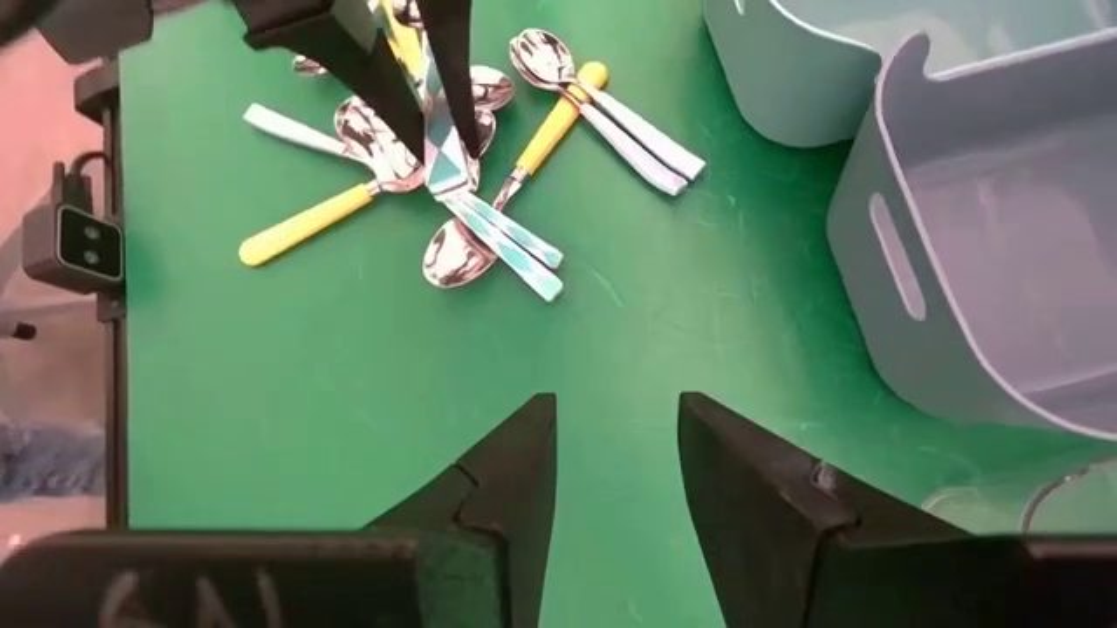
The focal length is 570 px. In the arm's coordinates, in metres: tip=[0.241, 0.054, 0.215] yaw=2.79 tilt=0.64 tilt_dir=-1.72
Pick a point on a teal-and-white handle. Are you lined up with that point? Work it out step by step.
Teal-and-white handle: pixel (545, 281)
Where the gripper would land, going straight down: (640, 452)
Error right in the image ~ -0.053 m
Error up in the image ~ 0.100 m
Image right, in the arm's axes = (cos(yaw), sin(yaw)) = (cos(2.79), sin(2.79)) = (-0.939, 0.344)
Image up, in the arm's axes = (-sin(yaw), cos(yaw)) = (-0.344, -0.939)
Move = error right * image right + error up * image up = -0.053 * (-0.939, 0.344) + 0.100 * (-0.344, -0.939) = (0.015, -0.112) m
Target = tip + move = (0.241, 0.054) + (0.015, -0.112) = (0.256, -0.058) m
Length of the move = sqrt(0.015**2 + (-0.112)**2) = 0.113 m
Lined up (within 0.02 m)? 0.113 >= 0.02, so no
